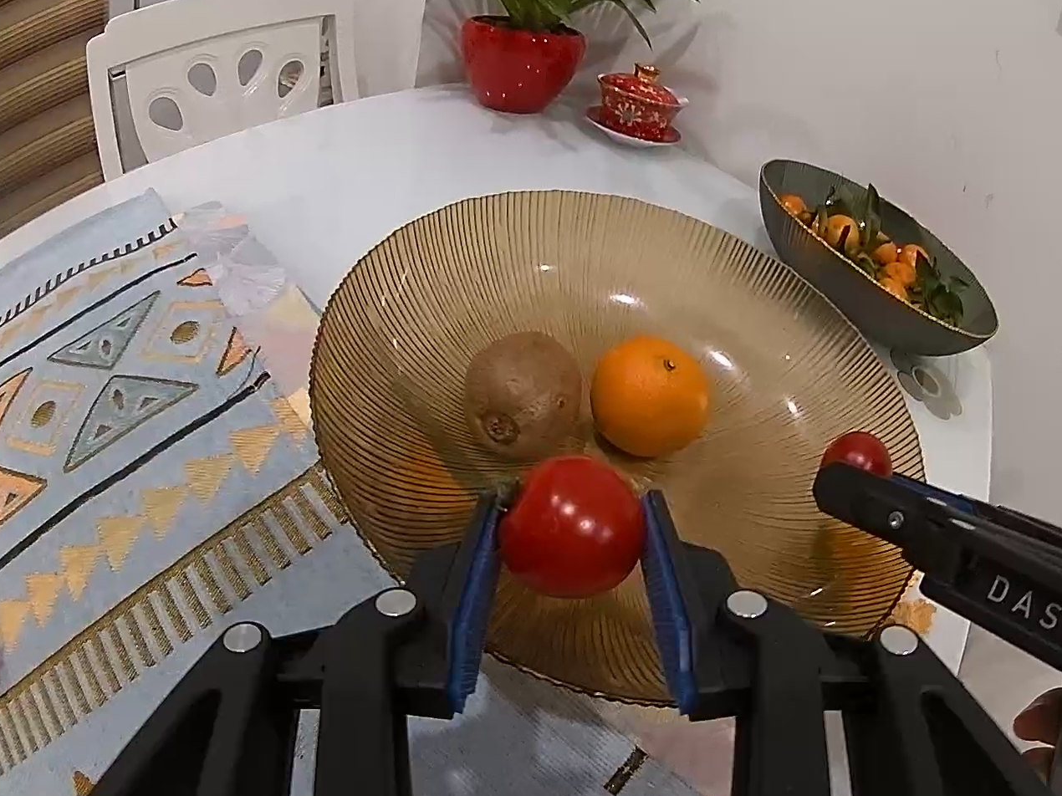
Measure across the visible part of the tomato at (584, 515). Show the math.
Physical span: about 3.2 cm
Endpoints: (543, 595), (610, 466)
Apparent span = sqrt((610 - 543)^2 + (595 - 466)^2) = 145 px
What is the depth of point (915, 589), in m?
0.224
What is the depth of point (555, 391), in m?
0.218
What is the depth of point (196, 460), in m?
0.183
